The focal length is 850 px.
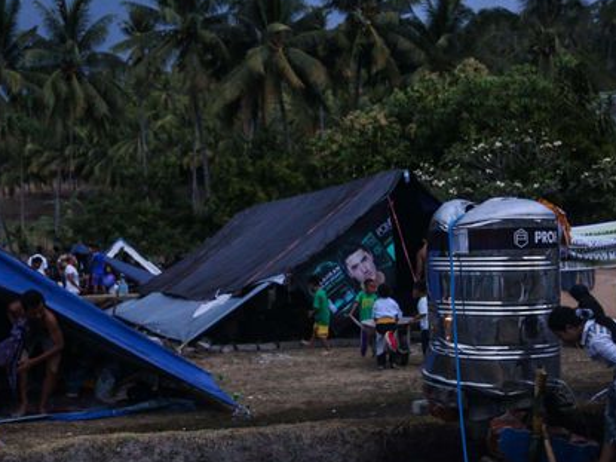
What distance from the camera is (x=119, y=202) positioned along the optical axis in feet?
114

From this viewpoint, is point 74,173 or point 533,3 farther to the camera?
point 74,173

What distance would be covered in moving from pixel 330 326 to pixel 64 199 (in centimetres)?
6126

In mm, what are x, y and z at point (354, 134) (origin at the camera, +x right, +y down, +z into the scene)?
(1282, -2719, 24131)

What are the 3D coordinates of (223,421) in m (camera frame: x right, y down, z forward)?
(-0.78, 1.74, 7.68)

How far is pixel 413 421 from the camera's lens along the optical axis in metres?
6.85

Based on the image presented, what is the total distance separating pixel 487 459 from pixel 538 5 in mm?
35241

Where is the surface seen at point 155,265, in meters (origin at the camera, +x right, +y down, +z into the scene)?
(-5.22, 1.16, 28.64)

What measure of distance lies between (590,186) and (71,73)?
26.2 metres

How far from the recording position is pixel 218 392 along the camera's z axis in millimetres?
8143

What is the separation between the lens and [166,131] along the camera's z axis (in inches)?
1985

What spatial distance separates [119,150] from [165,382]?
46800mm

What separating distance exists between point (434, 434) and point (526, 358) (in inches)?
37.0

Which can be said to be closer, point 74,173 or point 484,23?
point 484,23

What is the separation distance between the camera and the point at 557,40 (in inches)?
1392

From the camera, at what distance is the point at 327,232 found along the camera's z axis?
13794mm

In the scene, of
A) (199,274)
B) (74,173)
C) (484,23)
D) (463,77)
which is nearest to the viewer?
(199,274)

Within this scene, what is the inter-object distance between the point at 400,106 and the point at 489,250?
1731 cm

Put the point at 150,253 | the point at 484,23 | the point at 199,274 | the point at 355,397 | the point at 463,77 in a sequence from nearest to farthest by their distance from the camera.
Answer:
the point at 355,397, the point at 199,274, the point at 463,77, the point at 150,253, the point at 484,23

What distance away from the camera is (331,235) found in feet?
44.8

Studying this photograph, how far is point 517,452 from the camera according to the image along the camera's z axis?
643 centimetres

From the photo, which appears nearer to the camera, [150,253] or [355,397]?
[355,397]

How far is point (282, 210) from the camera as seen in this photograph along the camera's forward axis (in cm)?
1802
